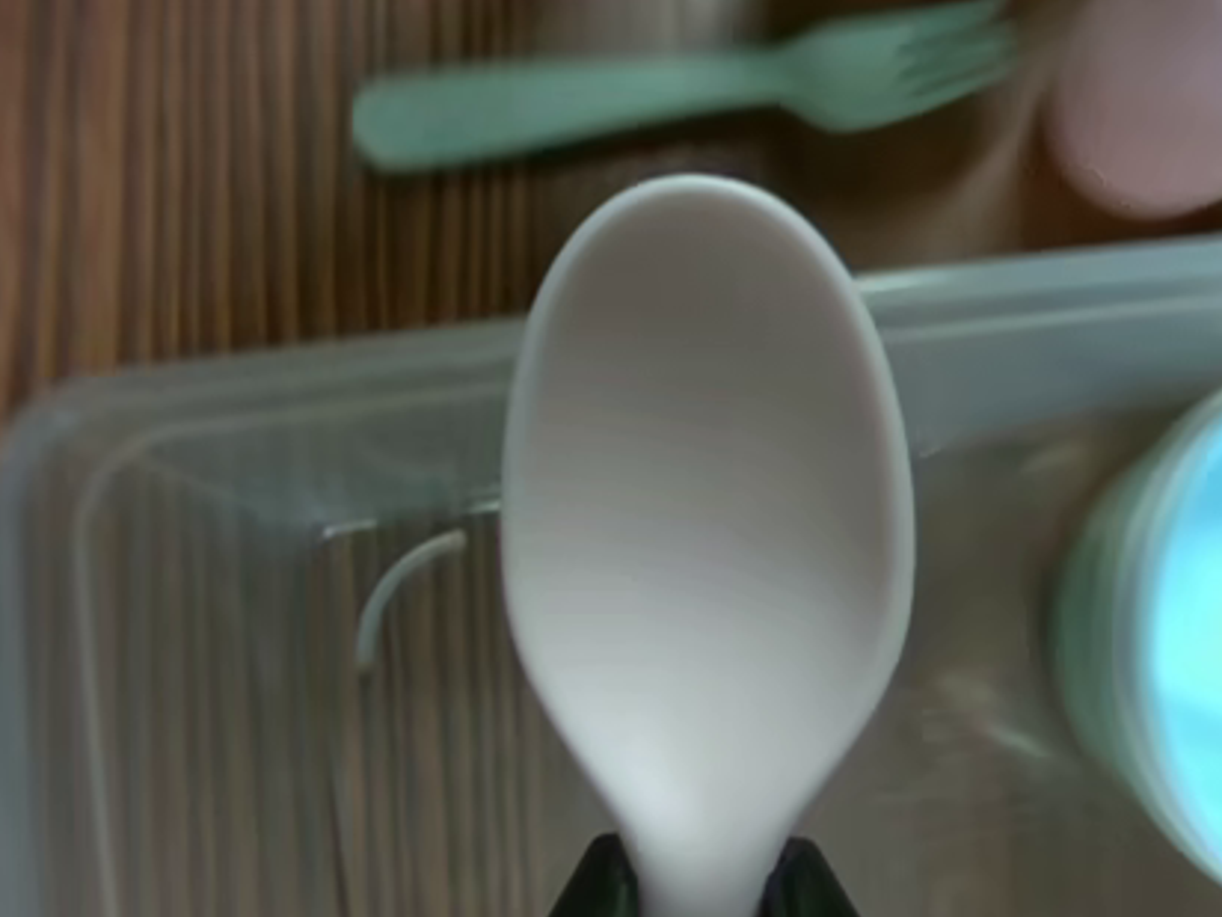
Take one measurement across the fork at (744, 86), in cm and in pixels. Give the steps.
True size: about 16.6 cm
Opposite edges: (354, 138), (1012, 51)
Size in pixels = sqrt((1012 - 354)^2 + (138 - 51)^2) = 664 px
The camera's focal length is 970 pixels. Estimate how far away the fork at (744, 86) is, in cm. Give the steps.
Depth = focal length * true size / size in pixels = 970 * 16.6 / 664 = 24.3 cm
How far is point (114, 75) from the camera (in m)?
0.218
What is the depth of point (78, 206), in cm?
21.6
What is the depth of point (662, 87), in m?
0.231
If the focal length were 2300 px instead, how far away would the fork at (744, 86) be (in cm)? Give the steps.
Depth = focal length * true size / size in pixels = 2300 * 16.6 / 664 = 57.5 cm
